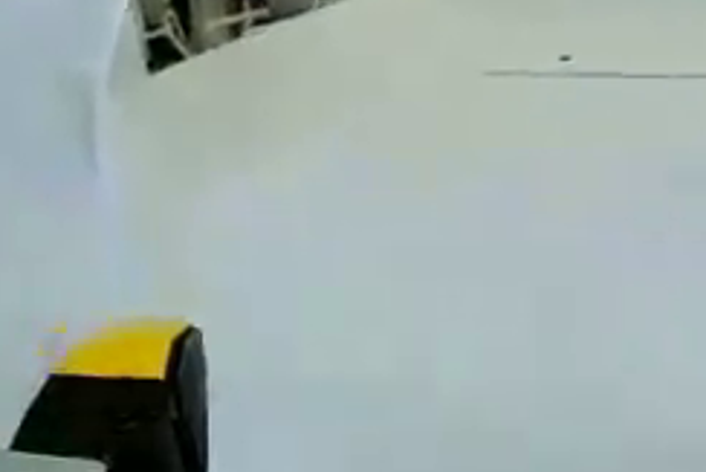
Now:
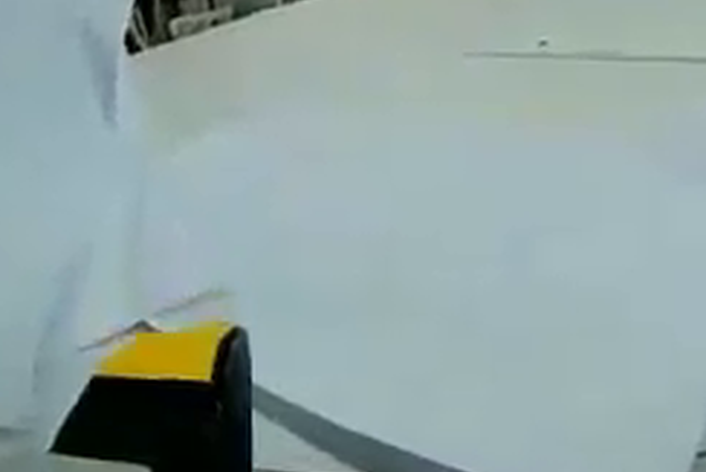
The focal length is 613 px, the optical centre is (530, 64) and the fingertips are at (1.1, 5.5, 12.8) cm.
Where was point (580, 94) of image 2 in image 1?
[593, 121]
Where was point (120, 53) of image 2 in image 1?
[100, 100]
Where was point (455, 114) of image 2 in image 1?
[456, 150]
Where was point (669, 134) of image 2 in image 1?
[686, 173]
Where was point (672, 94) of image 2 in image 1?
[694, 118]
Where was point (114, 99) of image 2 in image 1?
[94, 150]
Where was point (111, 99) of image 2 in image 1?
[92, 150]
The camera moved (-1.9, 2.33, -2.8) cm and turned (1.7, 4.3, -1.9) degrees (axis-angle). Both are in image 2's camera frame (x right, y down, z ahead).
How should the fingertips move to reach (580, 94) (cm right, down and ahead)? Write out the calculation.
In image 1: (593, 121)
Lens distortion: small
With the camera's turn undone = (593, 121) rotated by (-1.7, -4.3, 1.9) degrees = (545, 140)
Shift in y = 140 - 94 = 46 px
Pixels from centre = 140 - 64 = 76 px
Depth = (focal length * move down - pixels from centre * move ahead) / shift = (613 * 2.33 - 76 * (-2.8)) / 46 = (1428.29 - (-212.8)) / 46 = 1641.09 / 46 = 35.7 cm
Right of the camera = (x - centre x) * depth / focal length = (580 - 530) * 35.7 / 613 = 2.9 cm
Down from the camera = (y - centre y) * depth / focal length = (94 - 64) * 35.7 / 613 = 1.7 cm
From the fingertips = (right, down, depth) - fingertips = (2.9, 1.7, 35.7) - (1.1, 5.5, 12.8) = (1.8, -3.8, 22.9) cm
Would the fingertips close on that exact spot? no
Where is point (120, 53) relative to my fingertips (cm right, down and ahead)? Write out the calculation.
In image 1: (100, 100)
Lens distortion: too large to triangulate
Depth ~ 25.0 cm
Right of the camera ~ -20.0 cm
Down from the camera ~ -0.5 cm
From the fingertips = (right, down, depth) - fingertips = (-20.0, -0.5, 25.0) - (1.1, 5.5, 12.8) = (-21.1, -6.0, 12.2) cm
Would the fingertips close on that exact spot? no
